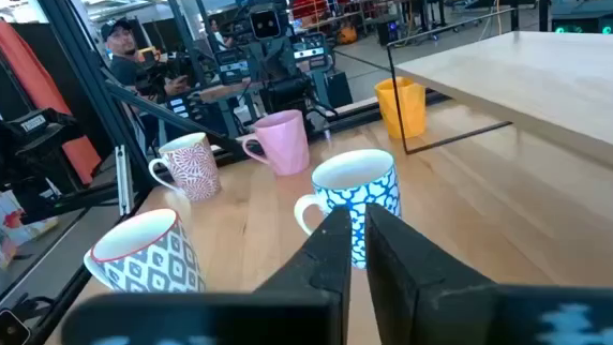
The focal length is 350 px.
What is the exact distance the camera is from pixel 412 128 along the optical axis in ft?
2.041

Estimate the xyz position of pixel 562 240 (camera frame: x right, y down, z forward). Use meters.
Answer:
(0.244, 0.065, 0.322)

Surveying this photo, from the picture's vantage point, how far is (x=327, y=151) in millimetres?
684

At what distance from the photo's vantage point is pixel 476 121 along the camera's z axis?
2.038 feet

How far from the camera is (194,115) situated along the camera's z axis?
2192 mm

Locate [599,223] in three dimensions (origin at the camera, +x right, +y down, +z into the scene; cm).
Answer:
(28.6, 5.0, 32.7)

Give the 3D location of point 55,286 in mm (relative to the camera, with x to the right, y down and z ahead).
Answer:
(-354, 161, 502)

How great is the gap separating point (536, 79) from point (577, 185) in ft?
0.540

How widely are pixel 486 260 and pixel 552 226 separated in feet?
0.275

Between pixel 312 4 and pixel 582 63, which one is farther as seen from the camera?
pixel 312 4

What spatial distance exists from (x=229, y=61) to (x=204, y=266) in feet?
1.114

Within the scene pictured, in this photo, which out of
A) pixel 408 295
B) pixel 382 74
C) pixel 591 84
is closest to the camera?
pixel 408 295

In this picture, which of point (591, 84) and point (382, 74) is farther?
point (382, 74)

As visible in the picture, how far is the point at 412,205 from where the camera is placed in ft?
1.458

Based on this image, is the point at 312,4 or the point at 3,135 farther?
the point at 312,4

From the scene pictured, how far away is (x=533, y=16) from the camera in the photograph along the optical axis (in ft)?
11.769

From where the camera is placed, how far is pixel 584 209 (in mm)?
350

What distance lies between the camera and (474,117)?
25.16 inches

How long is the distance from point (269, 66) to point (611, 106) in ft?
1.435

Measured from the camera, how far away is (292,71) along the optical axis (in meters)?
0.563

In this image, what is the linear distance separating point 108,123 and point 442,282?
2.564 feet

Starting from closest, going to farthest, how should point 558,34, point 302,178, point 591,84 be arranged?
point 591,84
point 558,34
point 302,178

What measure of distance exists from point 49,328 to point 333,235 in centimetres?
49.9
